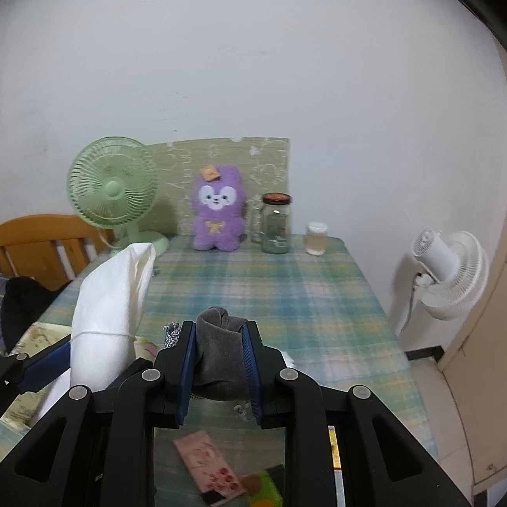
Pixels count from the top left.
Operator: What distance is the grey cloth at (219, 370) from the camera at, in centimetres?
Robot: 11.1 cm.
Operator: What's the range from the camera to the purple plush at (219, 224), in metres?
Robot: 0.588 m.
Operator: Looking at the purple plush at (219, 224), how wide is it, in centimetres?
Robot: 12.3 cm.
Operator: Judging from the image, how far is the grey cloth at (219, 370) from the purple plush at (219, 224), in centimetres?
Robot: 50.3 cm.
